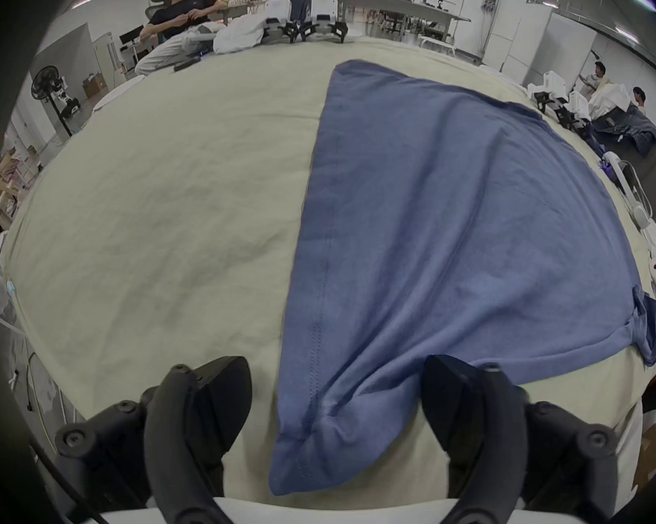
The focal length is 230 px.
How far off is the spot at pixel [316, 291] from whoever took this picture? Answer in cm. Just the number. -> 12.4
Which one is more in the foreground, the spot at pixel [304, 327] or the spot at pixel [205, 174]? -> spot at pixel [304, 327]
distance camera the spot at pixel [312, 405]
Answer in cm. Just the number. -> 9.7
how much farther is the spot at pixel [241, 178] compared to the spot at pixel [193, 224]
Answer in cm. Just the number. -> 2.2
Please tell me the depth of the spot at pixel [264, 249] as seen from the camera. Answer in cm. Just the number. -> 13.6
